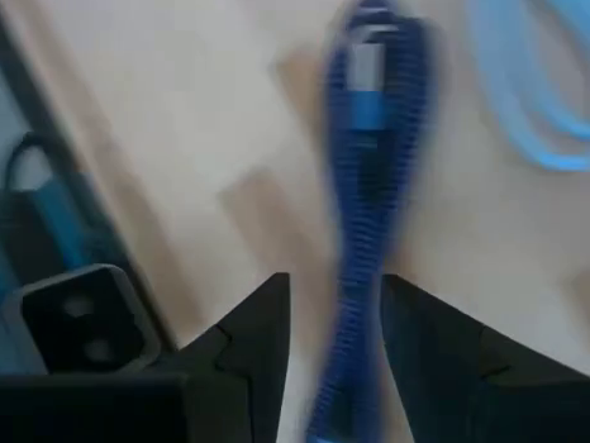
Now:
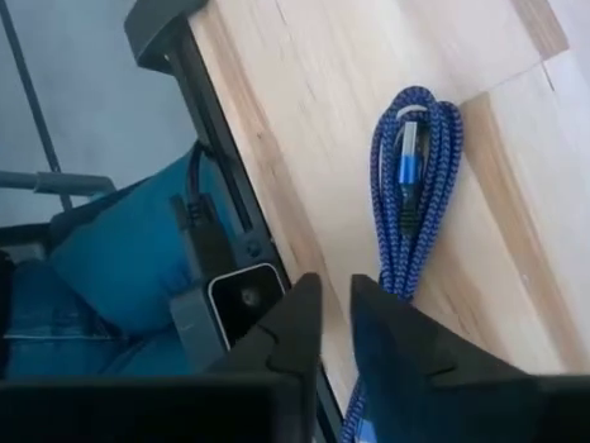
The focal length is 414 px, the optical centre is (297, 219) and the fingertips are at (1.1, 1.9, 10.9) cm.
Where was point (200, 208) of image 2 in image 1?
[14, 208]
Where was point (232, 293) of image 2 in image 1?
[55, 302]
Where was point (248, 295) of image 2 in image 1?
[76, 304]
